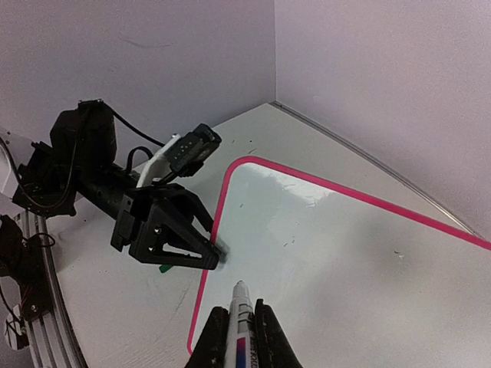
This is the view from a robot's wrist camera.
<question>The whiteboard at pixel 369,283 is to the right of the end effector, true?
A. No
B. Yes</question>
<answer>B</answer>
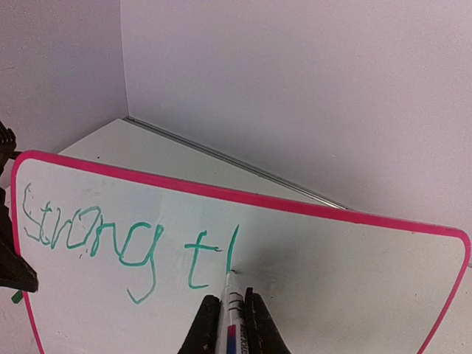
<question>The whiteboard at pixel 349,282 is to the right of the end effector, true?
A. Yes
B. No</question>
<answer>A</answer>
